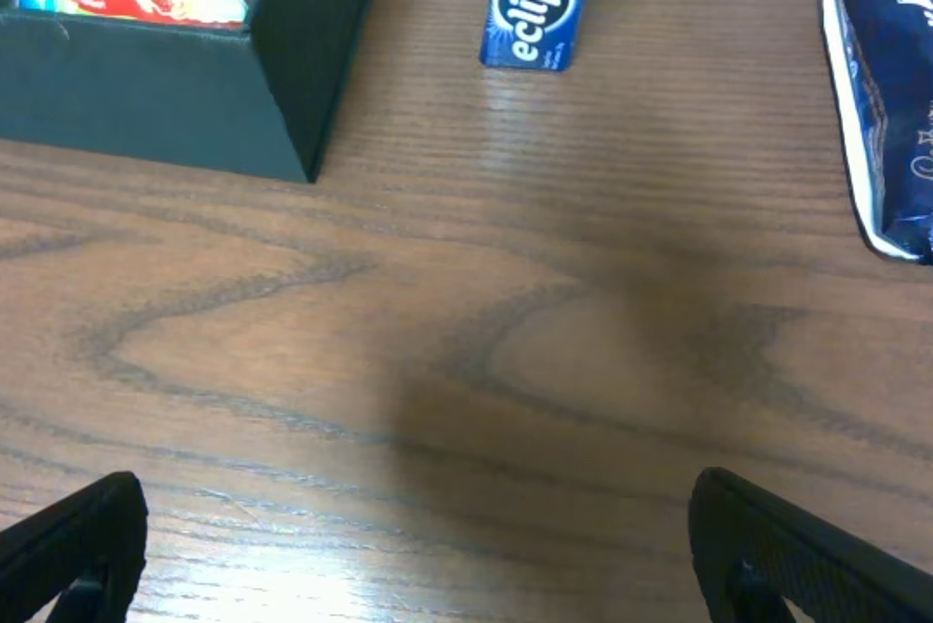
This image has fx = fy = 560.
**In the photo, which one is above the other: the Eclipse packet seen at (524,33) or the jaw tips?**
The Eclipse packet seen at (524,33)

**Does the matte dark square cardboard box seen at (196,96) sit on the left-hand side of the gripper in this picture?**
Yep

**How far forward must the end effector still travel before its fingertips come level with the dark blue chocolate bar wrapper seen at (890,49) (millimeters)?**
165 millimeters

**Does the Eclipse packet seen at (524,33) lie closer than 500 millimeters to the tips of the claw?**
Yep

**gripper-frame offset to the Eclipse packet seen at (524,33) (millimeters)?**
Right 46 millimeters, then up 78 millimeters, then forward 182 millimeters

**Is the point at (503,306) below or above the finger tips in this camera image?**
Above

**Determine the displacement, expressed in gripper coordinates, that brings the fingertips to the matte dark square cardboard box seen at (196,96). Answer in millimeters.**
Left 73 millimeters, then up 58 millimeters, then forward 130 millimeters

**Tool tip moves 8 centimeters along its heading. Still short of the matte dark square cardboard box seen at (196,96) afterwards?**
Yep

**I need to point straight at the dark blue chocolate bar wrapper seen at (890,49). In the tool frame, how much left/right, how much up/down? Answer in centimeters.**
Right 18 centimeters, then up 7 centimeters

